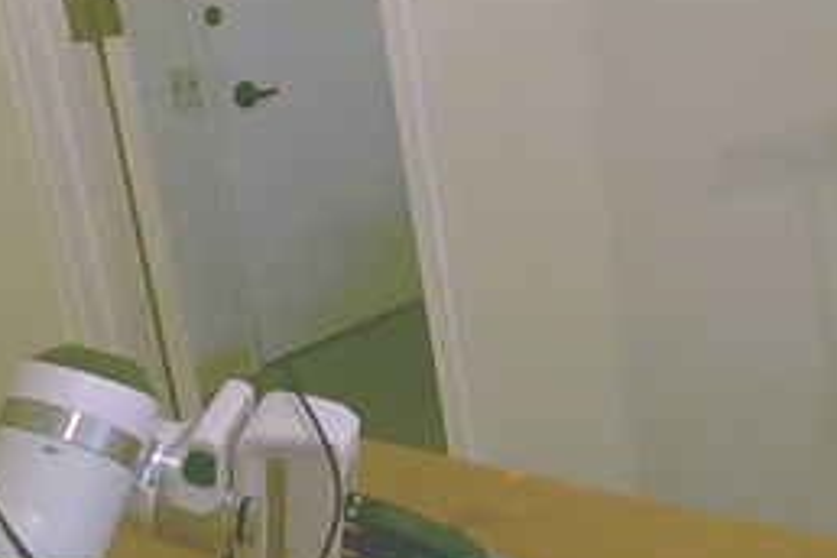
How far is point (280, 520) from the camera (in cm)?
89.0
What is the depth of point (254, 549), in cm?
91.2
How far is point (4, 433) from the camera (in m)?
0.794
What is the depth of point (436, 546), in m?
0.877
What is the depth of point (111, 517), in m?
0.803
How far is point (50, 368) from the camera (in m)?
0.803
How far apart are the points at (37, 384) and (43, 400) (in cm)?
1.3
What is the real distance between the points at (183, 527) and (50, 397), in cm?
13.9
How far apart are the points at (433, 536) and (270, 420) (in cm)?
14.2
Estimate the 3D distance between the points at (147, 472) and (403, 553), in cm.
18.4
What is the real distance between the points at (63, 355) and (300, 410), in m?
0.153
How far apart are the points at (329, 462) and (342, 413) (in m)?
0.033
